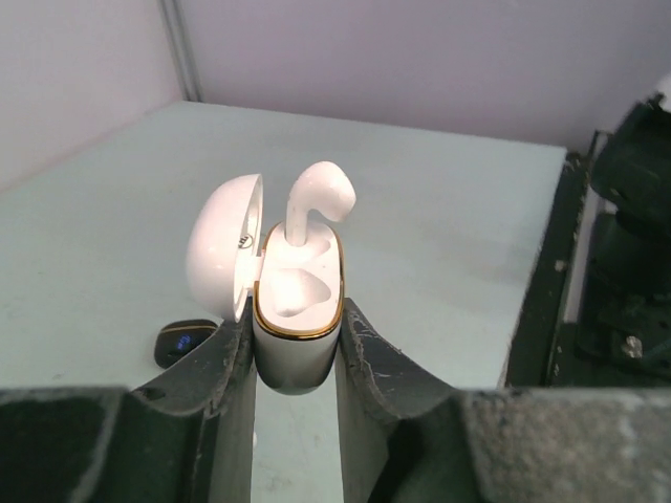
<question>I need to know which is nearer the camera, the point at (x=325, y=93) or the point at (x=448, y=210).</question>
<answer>point at (x=448, y=210)</answer>
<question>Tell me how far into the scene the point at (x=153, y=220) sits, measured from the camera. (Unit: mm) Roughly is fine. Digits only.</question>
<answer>541</answer>
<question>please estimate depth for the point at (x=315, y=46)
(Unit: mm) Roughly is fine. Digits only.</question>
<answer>737</answer>
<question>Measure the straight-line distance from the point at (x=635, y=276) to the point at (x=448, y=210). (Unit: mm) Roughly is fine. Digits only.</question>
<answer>201</answer>
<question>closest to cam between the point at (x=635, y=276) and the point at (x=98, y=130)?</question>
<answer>point at (x=635, y=276)</answer>
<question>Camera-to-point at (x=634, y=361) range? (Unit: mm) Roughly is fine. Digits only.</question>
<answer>333</answer>
